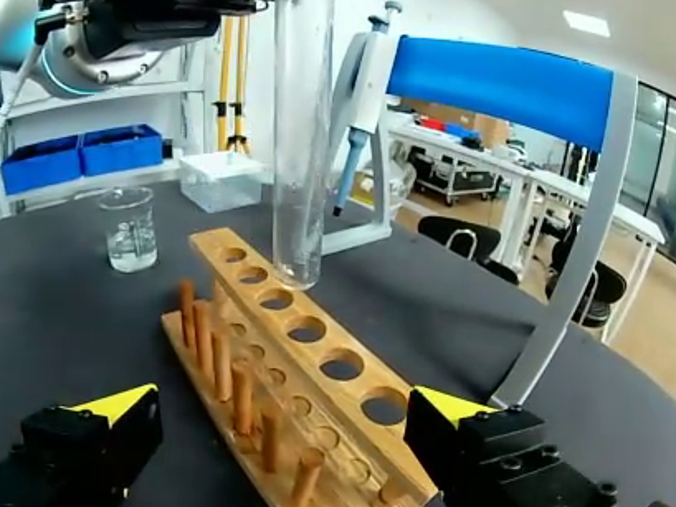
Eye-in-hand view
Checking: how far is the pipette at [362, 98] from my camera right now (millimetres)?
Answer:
~306 millimetres.
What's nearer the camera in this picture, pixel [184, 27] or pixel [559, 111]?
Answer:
Pixel [184, 27].
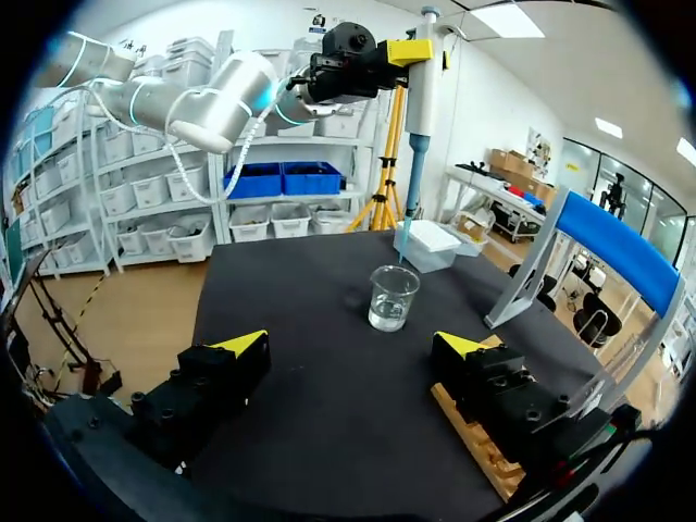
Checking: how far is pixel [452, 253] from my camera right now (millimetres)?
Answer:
~490 millimetres.
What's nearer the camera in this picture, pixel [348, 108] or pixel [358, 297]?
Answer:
Pixel [358, 297].
